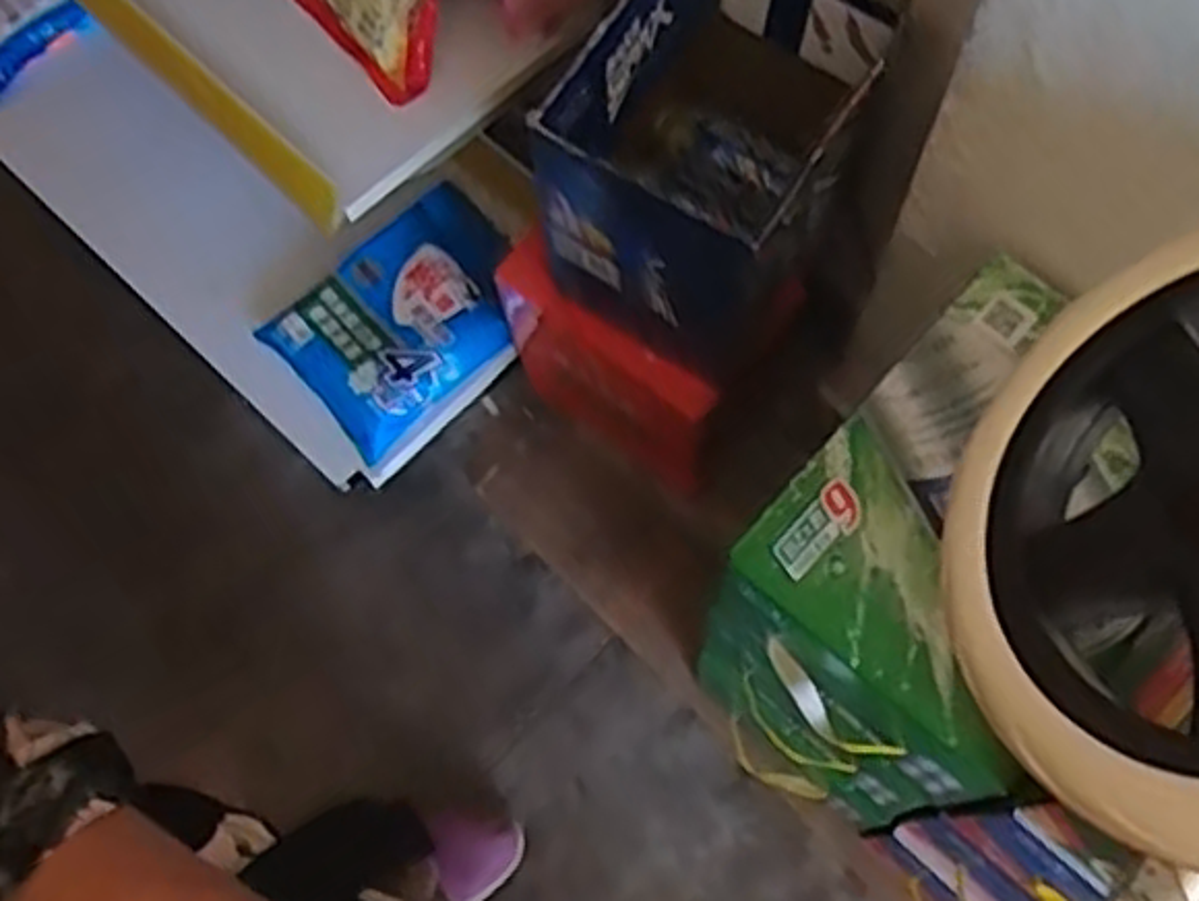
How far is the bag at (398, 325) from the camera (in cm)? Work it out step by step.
Edge pixels: (320, 399), (504, 238)
Real span: about 25.7 cm
Span in pixels = sqrt((504 - 320)^2 + (399 - 238)^2) = 244 px
Focal length: about 1190 px
Distance from the camera = focal length * real span / span in pixels = 1190 * 25.7 / 244 = 125.3 cm
